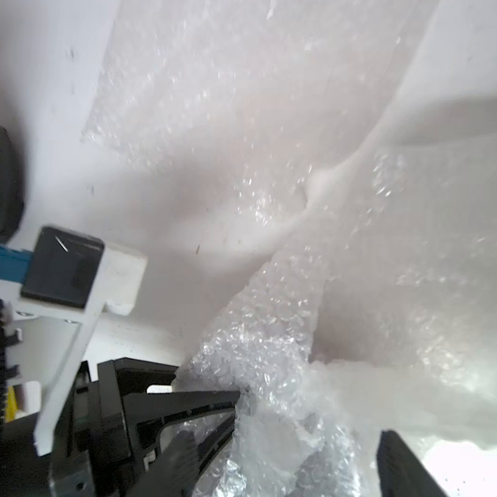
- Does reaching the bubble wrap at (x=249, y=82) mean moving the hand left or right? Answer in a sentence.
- Measured against the claw, the bubble wrap at (x=249, y=82) lies left.
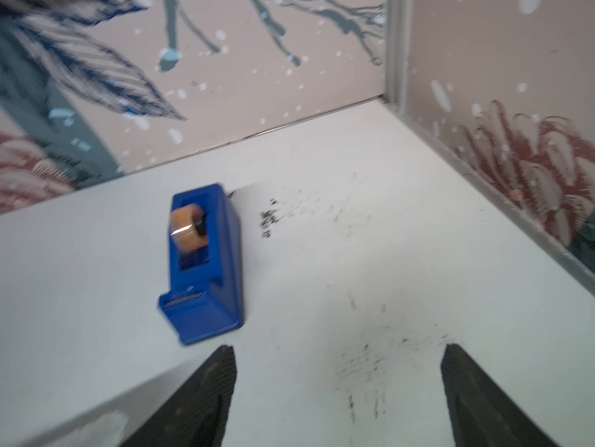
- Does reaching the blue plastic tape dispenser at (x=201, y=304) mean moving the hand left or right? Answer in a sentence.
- Measured against the claw, the blue plastic tape dispenser at (x=201, y=304) lies left.
